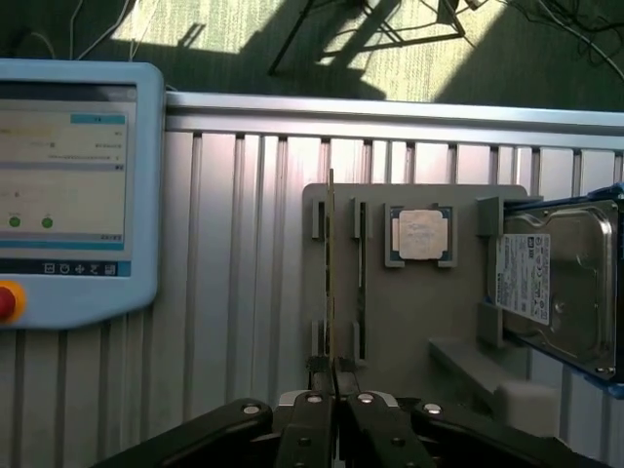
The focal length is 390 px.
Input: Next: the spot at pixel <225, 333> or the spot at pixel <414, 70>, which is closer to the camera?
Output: spot at pixel <225, 333>
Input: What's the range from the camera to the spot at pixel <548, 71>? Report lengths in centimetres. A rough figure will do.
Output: 118
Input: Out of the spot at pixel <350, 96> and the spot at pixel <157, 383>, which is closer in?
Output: spot at pixel <157, 383>
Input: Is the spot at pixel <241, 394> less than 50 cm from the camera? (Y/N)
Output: Y.
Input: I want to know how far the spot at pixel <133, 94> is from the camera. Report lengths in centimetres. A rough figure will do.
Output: 32
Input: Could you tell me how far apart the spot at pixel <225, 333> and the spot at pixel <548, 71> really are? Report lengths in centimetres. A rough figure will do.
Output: 131
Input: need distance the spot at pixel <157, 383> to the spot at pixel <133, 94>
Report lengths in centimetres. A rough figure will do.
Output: 26
